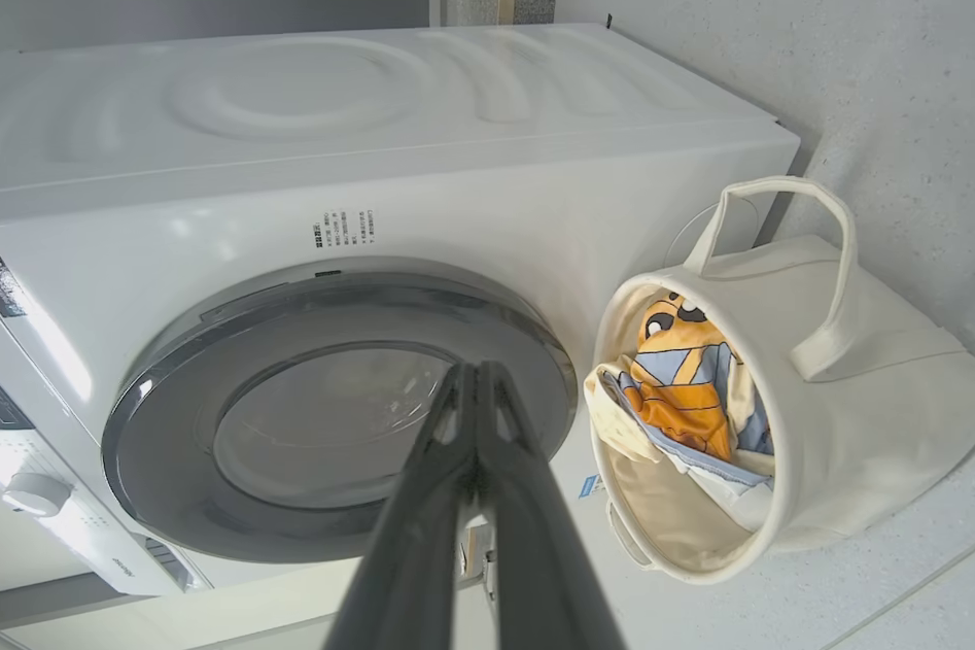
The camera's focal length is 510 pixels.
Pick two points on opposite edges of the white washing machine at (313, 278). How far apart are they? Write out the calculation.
Actual size ≈ 71.2 cm
Edges: (297, 35), (333, 558)
Apparent size = √((333 − 297)² + (558 − 35)²) = 524 px
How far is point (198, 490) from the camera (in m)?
0.586
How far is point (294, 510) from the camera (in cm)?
69.1
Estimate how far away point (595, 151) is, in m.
0.464
